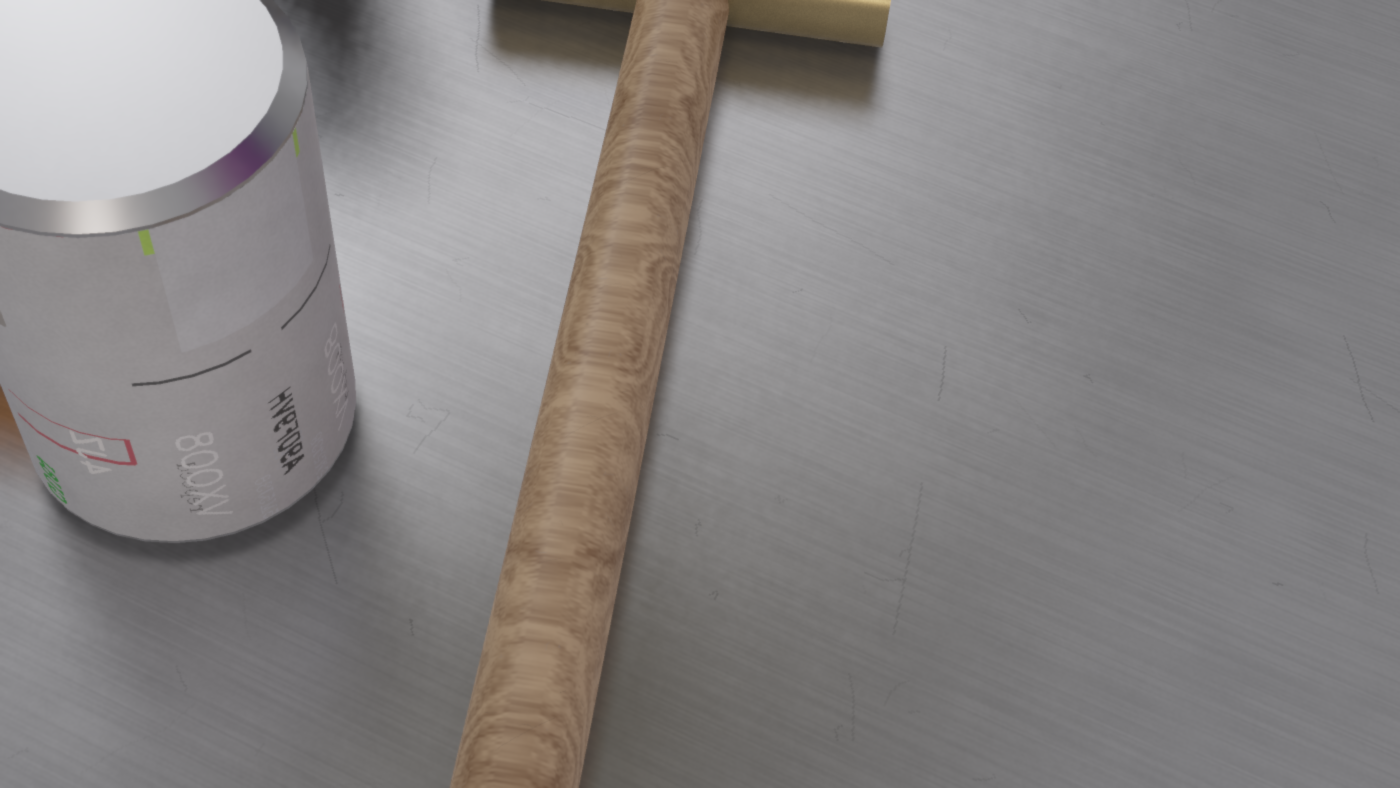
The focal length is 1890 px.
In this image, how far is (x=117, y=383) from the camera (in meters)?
0.365

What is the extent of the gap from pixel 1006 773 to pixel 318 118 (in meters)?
0.245

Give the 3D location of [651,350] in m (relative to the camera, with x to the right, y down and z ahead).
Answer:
(-0.011, -0.010, 0.430)

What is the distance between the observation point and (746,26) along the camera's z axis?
51.6 centimetres

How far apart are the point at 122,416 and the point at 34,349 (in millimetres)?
22

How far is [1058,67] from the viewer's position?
0.522 m

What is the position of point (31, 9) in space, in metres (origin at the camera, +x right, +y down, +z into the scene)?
(-0.126, -0.073, 0.356)

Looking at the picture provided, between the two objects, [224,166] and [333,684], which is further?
[333,684]

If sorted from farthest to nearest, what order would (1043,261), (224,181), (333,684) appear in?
(1043,261), (333,684), (224,181)

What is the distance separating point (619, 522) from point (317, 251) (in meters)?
0.085

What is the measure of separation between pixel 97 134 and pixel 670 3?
0.191 meters

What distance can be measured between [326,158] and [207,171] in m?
0.153

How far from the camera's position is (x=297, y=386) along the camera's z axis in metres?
0.393

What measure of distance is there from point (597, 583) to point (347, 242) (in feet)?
0.422

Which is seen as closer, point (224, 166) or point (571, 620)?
point (224, 166)

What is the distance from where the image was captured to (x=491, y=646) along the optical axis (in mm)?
382

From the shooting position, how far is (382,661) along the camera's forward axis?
1.319 feet

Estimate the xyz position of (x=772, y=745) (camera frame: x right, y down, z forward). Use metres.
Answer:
(0.015, 0.074, 0.395)

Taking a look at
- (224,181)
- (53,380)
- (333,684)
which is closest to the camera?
(224,181)

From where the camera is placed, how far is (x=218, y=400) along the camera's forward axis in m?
0.377

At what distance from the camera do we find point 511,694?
371mm

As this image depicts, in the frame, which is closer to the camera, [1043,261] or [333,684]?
[333,684]

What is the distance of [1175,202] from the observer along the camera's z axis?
49.4cm
